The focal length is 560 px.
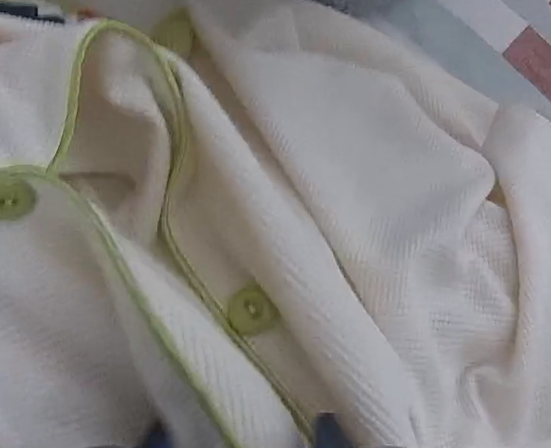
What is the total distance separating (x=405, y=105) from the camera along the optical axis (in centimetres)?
26.5

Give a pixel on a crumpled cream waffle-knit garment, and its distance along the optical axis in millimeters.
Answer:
[310, 224], 200 millimeters

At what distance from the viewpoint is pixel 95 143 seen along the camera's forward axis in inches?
7.36

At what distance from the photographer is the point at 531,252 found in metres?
0.225

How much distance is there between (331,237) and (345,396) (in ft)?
0.202

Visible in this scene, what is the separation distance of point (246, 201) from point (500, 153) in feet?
0.463

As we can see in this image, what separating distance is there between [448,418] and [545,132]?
156 mm

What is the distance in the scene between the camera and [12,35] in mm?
183

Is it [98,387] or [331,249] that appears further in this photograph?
[331,249]

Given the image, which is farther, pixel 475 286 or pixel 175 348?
pixel 475 286

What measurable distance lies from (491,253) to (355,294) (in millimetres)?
67

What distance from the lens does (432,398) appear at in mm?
196

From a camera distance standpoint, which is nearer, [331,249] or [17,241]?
[17,241]

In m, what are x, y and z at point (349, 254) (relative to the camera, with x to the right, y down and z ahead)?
(0.027, 0.011, 0.206)

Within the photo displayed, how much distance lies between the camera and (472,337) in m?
0.212

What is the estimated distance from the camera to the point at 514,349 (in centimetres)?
21.6

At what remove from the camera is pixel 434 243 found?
213 mm

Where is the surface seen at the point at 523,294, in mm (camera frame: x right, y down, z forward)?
(104, 26, 219)
